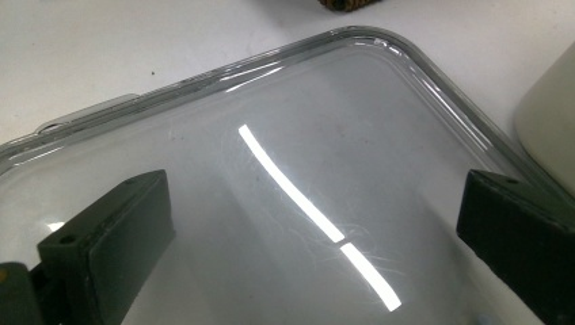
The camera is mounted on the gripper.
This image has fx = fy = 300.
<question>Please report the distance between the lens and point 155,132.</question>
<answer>12.3 centimetres.</answer>
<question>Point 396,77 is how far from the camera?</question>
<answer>13.5 centimetres.</answer>
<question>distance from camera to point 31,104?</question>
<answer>13.3 centimetres.</answer>
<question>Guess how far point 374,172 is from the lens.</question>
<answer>11.3 centimetres.</answer>
